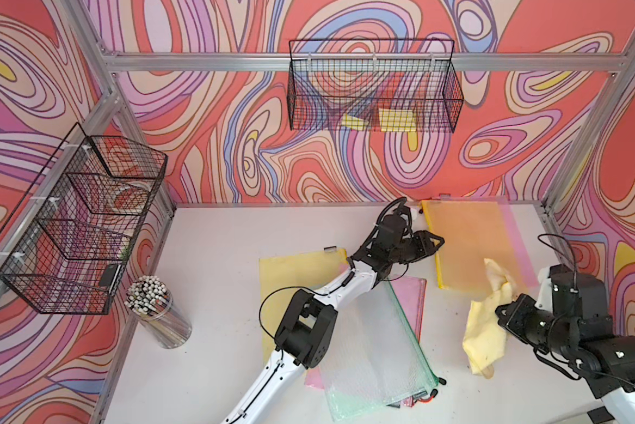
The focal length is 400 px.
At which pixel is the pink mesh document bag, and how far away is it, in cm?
(530, 273), 107.6 cm
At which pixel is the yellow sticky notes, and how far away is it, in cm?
(392, 121), 84.5 cm
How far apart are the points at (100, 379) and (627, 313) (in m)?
1.24
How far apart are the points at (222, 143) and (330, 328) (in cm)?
64.5
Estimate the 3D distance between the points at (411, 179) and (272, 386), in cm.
74.0
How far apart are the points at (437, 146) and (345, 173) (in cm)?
27.3
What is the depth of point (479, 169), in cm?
117.7
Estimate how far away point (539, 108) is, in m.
1.03
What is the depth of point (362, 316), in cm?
98.9
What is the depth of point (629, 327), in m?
0.94
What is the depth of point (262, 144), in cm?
111.1
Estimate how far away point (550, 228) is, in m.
1.21
